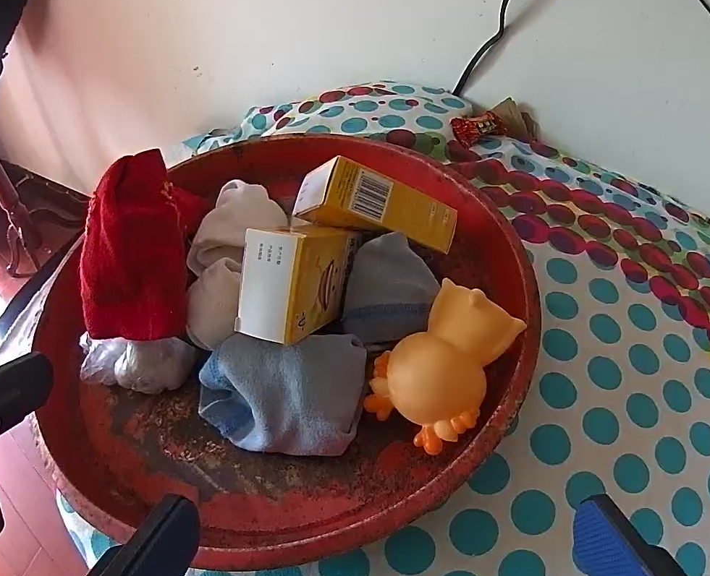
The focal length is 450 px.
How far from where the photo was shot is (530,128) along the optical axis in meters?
0.427

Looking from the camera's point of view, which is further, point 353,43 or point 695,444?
point 353,43

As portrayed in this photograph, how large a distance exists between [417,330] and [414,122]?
0.242 meters

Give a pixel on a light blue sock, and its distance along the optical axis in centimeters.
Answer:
(286, 397), 20.5 centimeters

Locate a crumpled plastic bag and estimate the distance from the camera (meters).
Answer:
(134,364), 0.226 meters

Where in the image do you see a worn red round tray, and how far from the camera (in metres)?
(258, 530), 0.191 metres

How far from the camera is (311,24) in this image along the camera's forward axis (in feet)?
1.598

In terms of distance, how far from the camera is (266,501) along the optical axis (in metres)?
0.202

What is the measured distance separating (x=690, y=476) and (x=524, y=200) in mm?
250

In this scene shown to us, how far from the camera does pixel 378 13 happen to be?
43.4 cm

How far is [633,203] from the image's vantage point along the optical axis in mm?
360

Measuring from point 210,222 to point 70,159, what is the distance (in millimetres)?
1317

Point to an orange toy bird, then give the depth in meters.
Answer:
(445, 371), 0.199 meters

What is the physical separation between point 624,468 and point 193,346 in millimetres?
256

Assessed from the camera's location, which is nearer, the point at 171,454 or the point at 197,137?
the point at 171,454

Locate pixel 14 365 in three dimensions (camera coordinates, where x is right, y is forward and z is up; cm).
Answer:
(-10.8, 10.9, -1.8)

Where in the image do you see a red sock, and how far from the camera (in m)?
[127, 256], 0.197 m

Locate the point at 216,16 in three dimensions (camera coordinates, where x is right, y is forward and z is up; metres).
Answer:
(-0.207, 0.550, 0.410)

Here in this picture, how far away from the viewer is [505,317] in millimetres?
206

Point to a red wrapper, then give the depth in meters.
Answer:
[478, 129], 0.404 meters

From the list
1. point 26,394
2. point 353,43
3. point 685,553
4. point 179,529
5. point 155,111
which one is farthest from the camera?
point 155,111

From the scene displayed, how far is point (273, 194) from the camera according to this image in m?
0.368

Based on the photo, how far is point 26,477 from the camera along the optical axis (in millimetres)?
794
